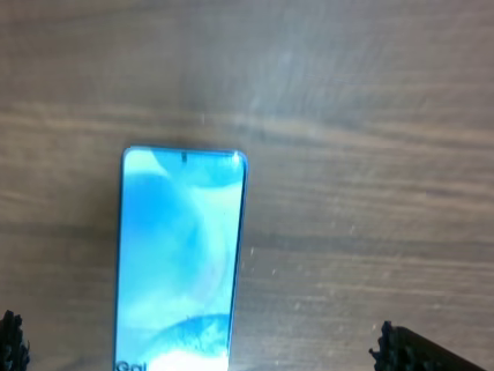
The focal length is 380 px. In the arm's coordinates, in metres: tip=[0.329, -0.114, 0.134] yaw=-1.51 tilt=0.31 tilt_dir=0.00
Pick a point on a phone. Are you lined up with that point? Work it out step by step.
Phone: at (182, 194)
Spot straight below the gripper: (199, 231)
Offset right in the image ~ -0.010 m
Offset up in the image ~ 0.022 m
Image right, in the arm's axes = (cos(yaw), sin(yaw)) = (cos(-1.51), sin(-1.51)) = (0.061, -0.998)
Image up, in the arm's axes = (-sin(yaw), cos(yaw)) = (0.998, 0.061)
Move = offset right * image right + offset up * image up = -0.010 * (0.061, -0.998) + 0.022 * (0.998, 0.061) = (0.021, 0.011) m
New position = tip + move = (0.329, -0.114) + (0.021, 0.011) = (0.350, -0.103) m
Distance to move = sqrt(0.021**2 + 0.011**2) = 0.024 m
Lined up (within 0.02 m)? 0.024 >= 0.02, so no
